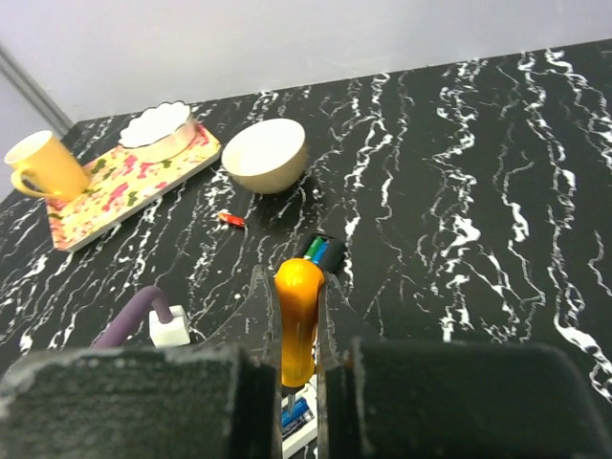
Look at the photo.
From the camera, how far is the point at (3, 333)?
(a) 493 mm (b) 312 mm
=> a
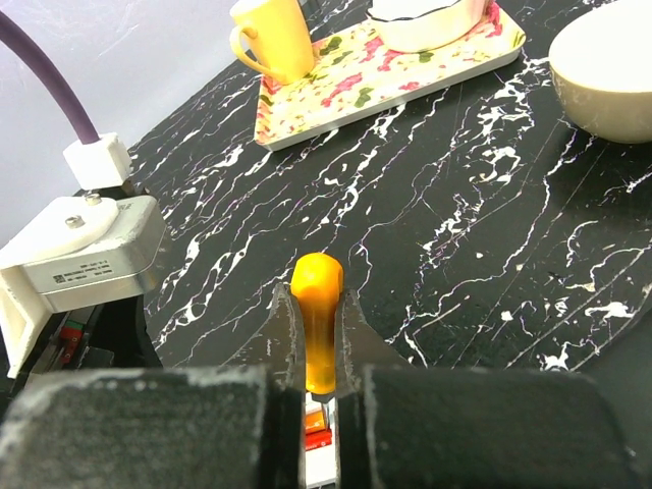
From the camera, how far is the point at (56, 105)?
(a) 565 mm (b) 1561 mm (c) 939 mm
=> a
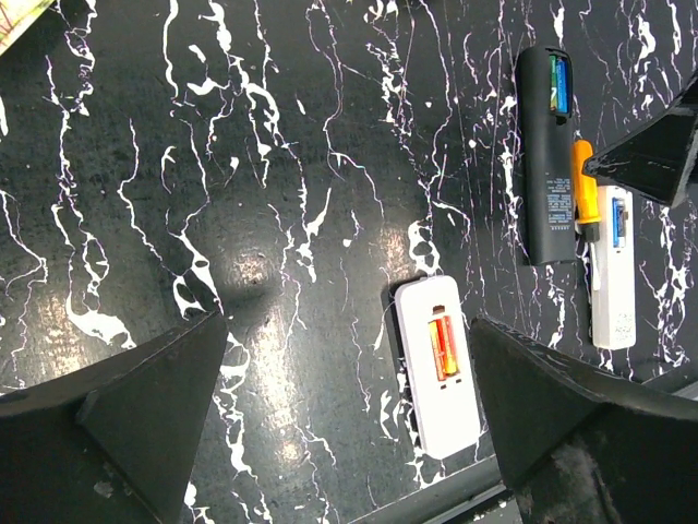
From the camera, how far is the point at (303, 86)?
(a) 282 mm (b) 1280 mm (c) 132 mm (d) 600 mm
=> a
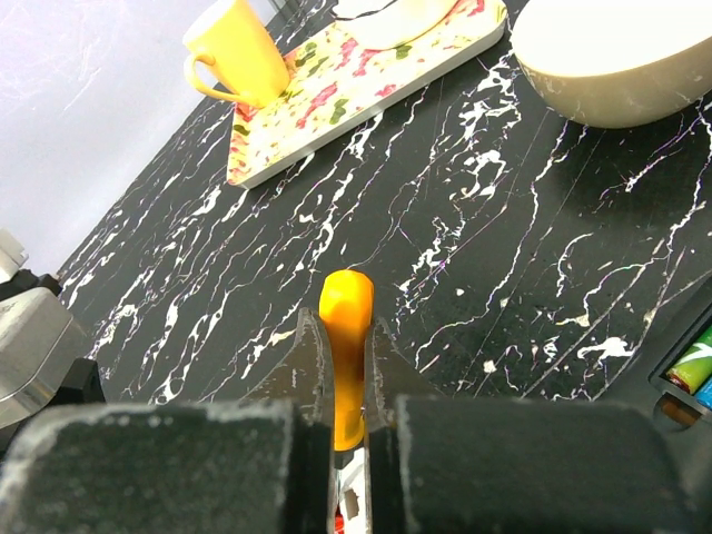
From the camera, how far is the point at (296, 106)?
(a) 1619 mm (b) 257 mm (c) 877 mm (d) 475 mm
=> d
